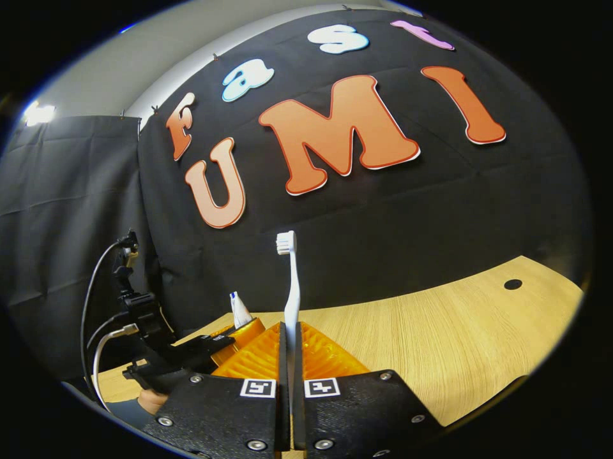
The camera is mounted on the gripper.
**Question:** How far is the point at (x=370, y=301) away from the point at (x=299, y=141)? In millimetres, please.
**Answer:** 567 mm

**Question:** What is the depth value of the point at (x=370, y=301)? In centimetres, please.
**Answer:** 56.9 cm

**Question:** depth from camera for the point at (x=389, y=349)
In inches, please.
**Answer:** 12.3 in

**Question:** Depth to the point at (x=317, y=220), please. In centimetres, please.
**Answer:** 56.5 cm

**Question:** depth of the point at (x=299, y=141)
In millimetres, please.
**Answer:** 516 mm

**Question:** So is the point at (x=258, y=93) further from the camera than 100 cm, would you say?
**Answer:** no

